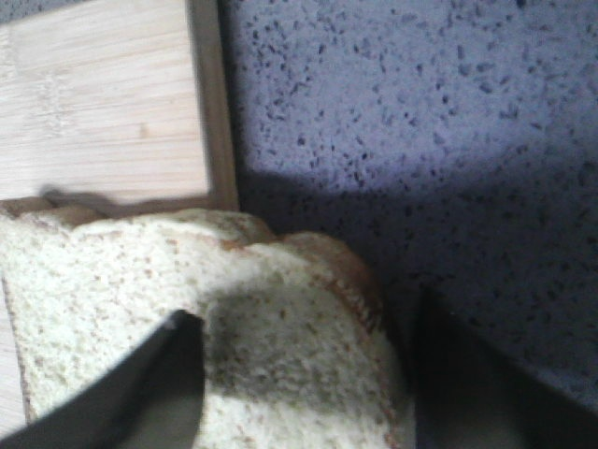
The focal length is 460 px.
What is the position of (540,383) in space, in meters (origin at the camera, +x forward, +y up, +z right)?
(0.077, -0.028, 0.041)

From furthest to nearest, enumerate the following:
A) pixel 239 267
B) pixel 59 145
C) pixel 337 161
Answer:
pixel 59 145, pixel 337 161, pixel 239 267

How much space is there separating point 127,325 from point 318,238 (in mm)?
67

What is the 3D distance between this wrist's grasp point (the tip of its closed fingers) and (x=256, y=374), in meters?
0.02

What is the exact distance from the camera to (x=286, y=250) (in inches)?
4.51

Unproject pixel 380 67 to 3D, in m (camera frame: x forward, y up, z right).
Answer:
(0.130, 0.041, 0.024)

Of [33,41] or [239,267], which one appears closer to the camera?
[239,267]

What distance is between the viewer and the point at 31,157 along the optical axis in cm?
17.1

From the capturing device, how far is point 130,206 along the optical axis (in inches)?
6.15

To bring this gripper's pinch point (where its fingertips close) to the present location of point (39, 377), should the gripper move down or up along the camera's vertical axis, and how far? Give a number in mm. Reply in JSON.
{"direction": "down", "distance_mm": 28}

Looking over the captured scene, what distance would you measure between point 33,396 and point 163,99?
0.405 ft

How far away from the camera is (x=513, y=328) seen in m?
0.13

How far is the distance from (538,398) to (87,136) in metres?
0.15

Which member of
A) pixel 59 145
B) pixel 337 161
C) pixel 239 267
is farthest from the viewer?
pixel 59 145

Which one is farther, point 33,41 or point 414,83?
point 33,41

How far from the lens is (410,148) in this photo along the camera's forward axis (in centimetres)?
13.1

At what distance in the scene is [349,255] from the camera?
12.5 cm

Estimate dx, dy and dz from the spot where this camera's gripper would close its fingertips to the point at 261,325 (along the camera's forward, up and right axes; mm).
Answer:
(4, 3, -12)

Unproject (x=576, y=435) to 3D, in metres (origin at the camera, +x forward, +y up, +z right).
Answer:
(0.062, -0.029, 0.037)

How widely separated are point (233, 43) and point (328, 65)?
0.108 feet

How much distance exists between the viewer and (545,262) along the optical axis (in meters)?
0.12

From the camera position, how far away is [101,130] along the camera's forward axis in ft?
0.51

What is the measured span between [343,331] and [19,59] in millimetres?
147

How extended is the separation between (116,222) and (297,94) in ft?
0.22

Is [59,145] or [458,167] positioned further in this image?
[59,145]

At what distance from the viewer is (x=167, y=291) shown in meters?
0.13

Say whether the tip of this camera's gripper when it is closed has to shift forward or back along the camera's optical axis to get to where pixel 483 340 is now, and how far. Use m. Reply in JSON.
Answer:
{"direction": "back", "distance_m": 0.025}
